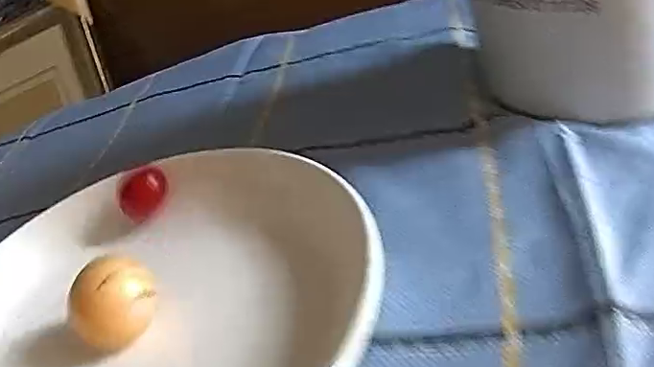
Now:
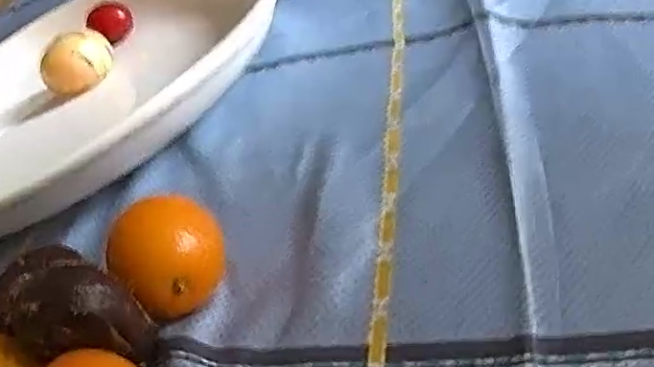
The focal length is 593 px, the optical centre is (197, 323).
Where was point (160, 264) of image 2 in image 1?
out of view
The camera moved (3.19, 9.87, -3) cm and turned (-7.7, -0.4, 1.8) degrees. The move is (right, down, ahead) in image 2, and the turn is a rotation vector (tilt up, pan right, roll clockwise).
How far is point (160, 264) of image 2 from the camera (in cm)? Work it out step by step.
Same point in image 1: out of view, so can't triangulate
Estimated depth ~ 16.5 cm
